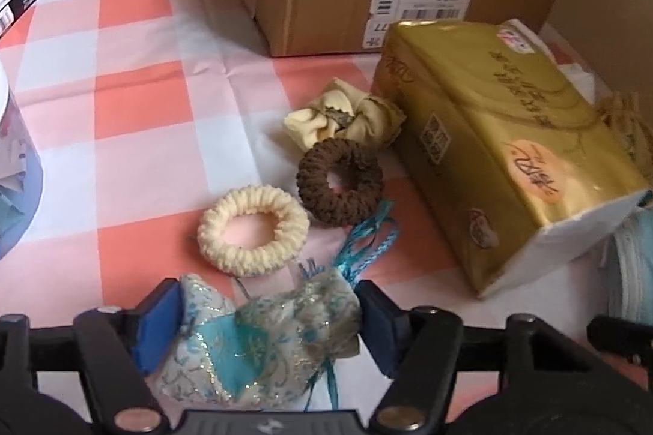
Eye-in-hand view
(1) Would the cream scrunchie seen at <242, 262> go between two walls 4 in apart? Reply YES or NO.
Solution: YES
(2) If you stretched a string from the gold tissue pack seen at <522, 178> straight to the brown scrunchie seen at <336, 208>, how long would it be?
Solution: roughly 3.2 in
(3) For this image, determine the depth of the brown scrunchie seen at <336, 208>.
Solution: It's roughly 7.6 in from the lens.
